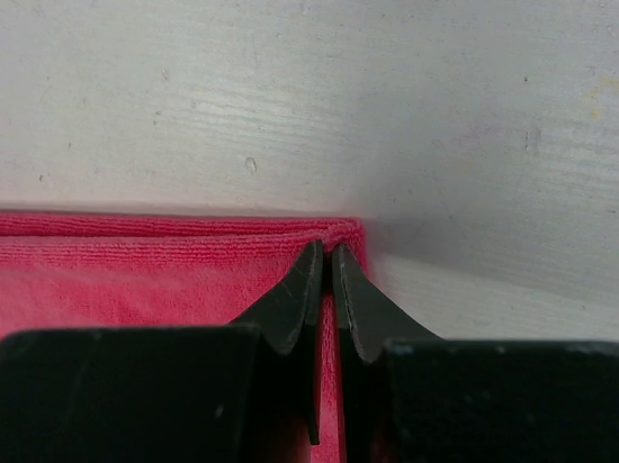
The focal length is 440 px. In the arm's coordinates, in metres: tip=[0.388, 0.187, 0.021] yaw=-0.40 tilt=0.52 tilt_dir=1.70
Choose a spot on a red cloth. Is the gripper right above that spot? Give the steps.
Red cloth: pixel (38, 271)
Spot straight below the gripper: (336, 237)
Offset right in the image ≈ -0.135 m
Offset up in the image ≈ -0.031 m
Image right, in the arm's axes = (cos(yaw), sin(yaw)) = (cos(-0.40), sin(-0.40)) = (0.921, -0.389)
Image up, in the arm's axes = (-sin(yaw), cos(yaw)) = (0.389, 0.921)
Move = offset right · image right + offset up · image up = -0.135 · (0.921, -0.389) + (-0.031) · (0.389, 0.921) = (-0.136, 0.024) m
New position = tip + move = (0.388, 0.187) + (-0.136, 0.024) = (0.252, 0.211) m
Distance to move = √((-0.136)² + 0.024²) = 0.138 m
Lined up (within 0.02 m)? 0.138 ≥ 0.02, so no
